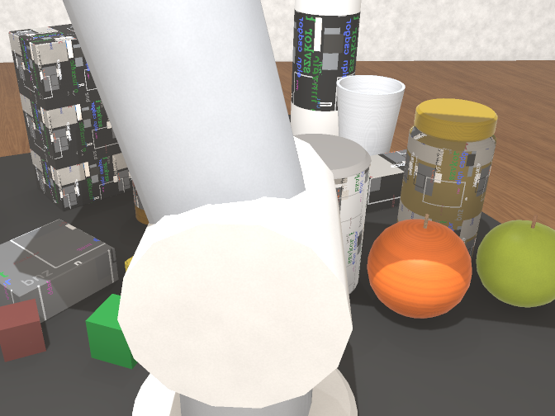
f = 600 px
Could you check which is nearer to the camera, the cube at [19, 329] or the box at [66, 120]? cube
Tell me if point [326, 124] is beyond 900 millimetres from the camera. no
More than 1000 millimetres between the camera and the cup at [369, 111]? no
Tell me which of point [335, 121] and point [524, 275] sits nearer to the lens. point [524, 275]
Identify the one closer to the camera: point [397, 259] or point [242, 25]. point [242, 25]
